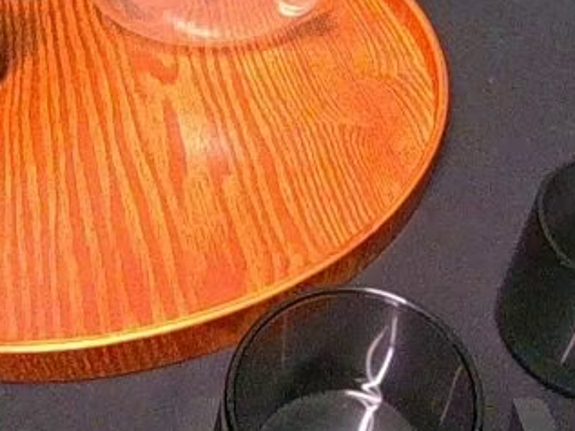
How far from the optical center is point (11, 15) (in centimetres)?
39.7

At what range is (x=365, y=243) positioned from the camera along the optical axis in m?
0.27

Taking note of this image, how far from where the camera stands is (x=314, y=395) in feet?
0.78

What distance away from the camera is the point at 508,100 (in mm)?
347

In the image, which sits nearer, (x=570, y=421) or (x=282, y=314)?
(x=282, y=314)

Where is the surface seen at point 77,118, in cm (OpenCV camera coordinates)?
(-9.7, -4.5, 33.8)

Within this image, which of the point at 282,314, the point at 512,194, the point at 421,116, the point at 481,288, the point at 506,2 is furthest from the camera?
the point at 506,2

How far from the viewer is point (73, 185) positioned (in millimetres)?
308

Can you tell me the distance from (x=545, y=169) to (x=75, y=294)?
0.20 meters

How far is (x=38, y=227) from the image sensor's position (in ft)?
0.96

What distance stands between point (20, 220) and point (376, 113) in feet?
0.54

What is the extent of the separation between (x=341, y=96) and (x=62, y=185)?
0.14 meters

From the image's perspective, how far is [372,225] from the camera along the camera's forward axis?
0.27 m

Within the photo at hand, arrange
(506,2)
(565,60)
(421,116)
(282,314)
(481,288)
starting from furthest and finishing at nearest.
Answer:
(506,2), (565,60), (421,116), (481,288), (282,314)

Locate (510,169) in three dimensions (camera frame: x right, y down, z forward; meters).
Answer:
(0.101, -0.021, 0.315)

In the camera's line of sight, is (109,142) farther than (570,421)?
Yes

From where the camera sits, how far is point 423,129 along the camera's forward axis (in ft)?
1.08

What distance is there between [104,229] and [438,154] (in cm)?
14.4

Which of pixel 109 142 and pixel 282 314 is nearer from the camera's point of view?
pixel 282 314

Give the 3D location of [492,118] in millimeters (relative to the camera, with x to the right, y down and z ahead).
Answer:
(99, -47, 338)

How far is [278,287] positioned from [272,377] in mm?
37

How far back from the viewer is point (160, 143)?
32.6 cm
